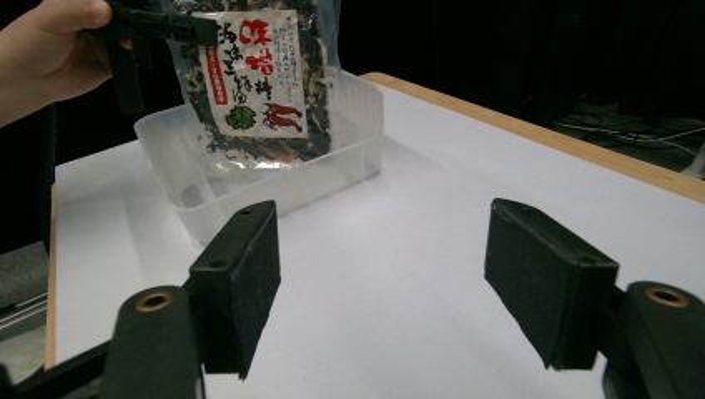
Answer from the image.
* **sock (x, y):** No sock in this image.
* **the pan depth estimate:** Not in view.
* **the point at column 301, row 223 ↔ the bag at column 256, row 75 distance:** 0.150 m.
